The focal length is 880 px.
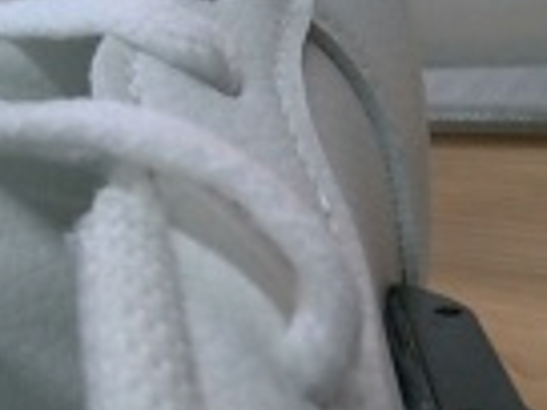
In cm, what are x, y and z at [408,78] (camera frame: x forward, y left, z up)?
(14.0, -2.1, 1.9)

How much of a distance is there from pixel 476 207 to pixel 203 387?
0.197 metres

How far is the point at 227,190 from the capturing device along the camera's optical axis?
3.08 inches

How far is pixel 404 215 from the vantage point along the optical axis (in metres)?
0.130

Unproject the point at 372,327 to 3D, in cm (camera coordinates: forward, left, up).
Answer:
(8.4, -1.0, -1.2)

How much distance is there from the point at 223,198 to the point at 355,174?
31mm

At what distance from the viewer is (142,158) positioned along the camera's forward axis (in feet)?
0.258

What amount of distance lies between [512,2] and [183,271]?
0.840 ft

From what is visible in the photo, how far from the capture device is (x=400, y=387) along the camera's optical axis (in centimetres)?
9.0

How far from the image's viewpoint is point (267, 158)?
8.6 centimetres

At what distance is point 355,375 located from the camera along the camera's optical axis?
0.075 m

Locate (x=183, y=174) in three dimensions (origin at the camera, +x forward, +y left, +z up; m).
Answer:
(0.079, 0.008, 0.002)

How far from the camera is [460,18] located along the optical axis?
30.9 centimetres

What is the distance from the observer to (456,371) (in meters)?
0.089

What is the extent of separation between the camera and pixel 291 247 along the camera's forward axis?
77 millimetres

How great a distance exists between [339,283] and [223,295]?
11 millimetres
